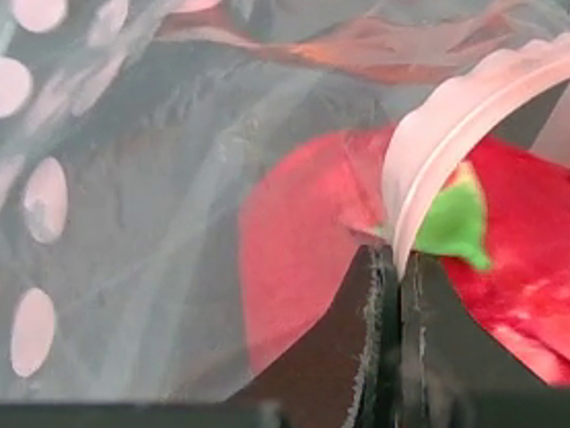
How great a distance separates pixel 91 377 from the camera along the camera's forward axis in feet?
1.20

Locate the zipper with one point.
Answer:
(519, 91)

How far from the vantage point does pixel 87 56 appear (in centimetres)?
38.9

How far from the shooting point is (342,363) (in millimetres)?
91

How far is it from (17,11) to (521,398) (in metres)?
0.41

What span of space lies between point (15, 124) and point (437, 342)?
13.14 inches

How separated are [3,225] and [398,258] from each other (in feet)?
0.96

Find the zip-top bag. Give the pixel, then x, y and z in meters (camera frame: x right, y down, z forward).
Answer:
(25, 81), at (-0.119, -0.062, 0.395)

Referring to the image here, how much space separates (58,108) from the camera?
39.0cm

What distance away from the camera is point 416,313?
10.7 cm

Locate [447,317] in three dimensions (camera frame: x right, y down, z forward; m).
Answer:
(0.021, 0.014, 0.104)

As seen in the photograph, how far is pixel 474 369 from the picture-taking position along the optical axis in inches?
3.44

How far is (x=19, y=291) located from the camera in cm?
38.4

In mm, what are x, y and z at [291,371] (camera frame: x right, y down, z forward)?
(1, 17, 90)

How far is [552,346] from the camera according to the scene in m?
0.14
